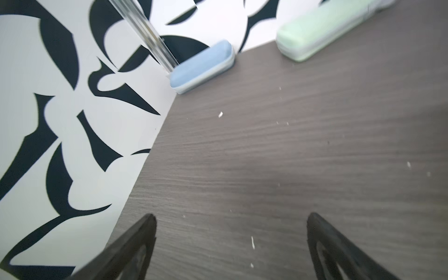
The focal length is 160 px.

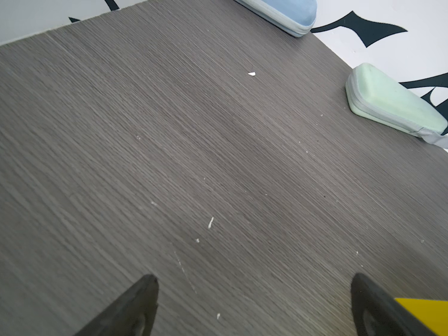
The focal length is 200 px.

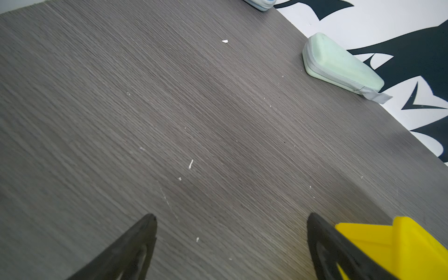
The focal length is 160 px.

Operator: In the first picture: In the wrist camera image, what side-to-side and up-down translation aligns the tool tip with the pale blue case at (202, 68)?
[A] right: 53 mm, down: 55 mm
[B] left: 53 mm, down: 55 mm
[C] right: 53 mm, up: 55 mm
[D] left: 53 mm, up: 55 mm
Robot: [D] left: 53 mm, up: 55 mm
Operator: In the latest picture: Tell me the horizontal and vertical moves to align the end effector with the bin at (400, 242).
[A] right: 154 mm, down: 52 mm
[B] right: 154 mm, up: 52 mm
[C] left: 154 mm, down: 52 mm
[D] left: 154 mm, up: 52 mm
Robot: [A] right: 154 mm, down: 52 mm
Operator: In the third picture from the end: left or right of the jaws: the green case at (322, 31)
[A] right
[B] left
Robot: [A] right
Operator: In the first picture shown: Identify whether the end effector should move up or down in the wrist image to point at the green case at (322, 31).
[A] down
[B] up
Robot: [B] up
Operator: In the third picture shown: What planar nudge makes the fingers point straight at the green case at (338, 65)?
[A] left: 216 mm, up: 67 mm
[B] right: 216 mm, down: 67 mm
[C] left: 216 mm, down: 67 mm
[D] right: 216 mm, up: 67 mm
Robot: [D] right: 216 mm, up: 67 mm
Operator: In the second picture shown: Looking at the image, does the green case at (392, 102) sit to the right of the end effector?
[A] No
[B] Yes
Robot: [B] Yes
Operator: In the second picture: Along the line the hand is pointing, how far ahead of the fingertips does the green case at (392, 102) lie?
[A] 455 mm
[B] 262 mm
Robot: [B] 262 mm
